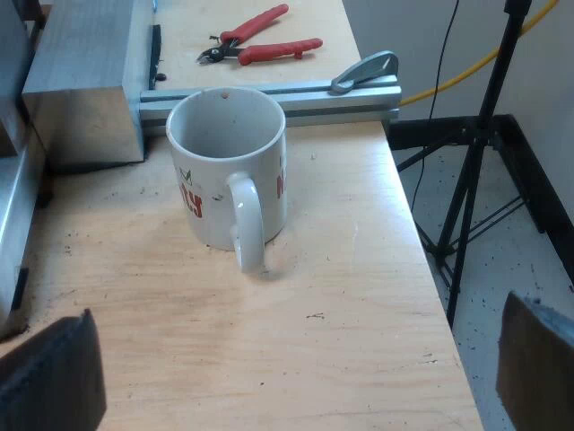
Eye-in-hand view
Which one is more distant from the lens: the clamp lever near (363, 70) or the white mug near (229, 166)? the clamp lever
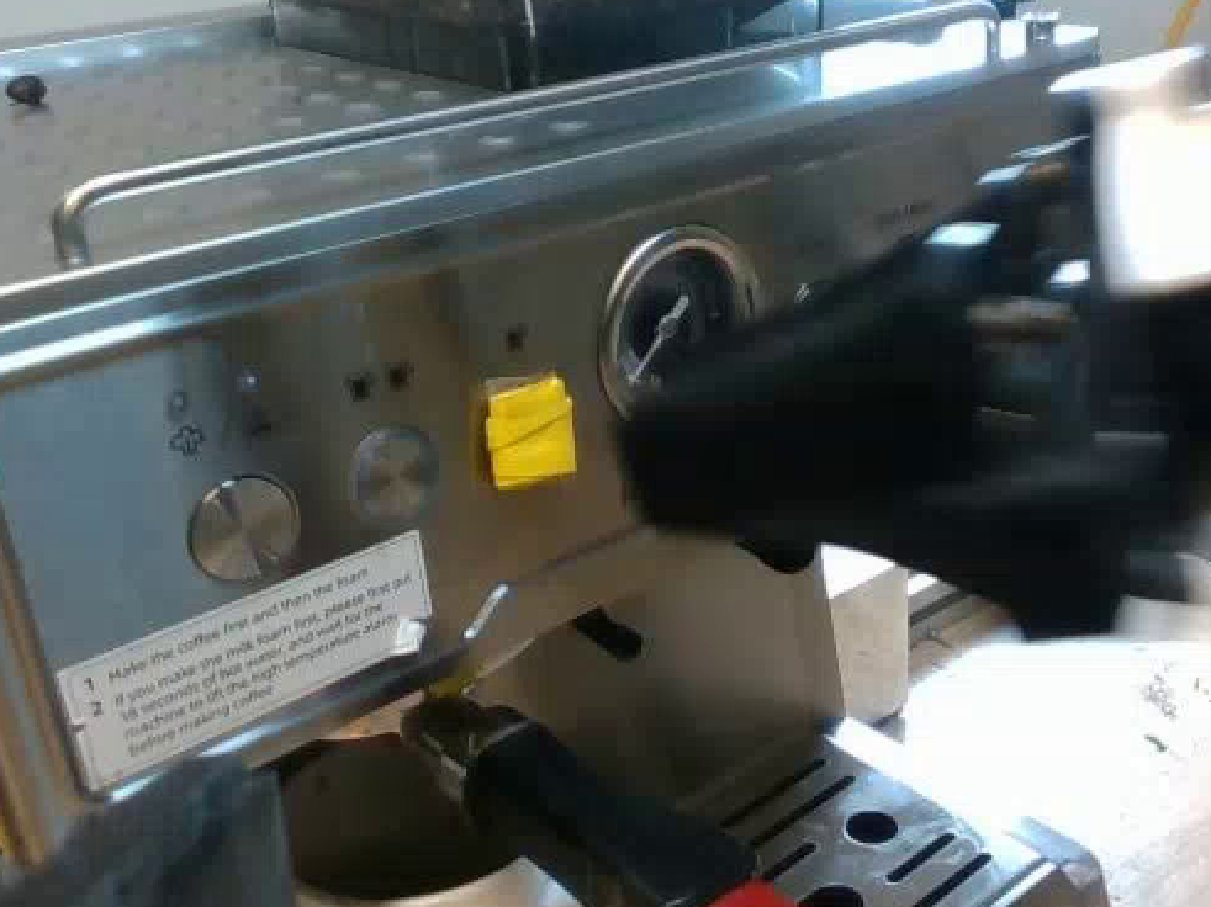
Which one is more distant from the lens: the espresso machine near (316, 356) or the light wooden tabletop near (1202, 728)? the light wooden tabletop
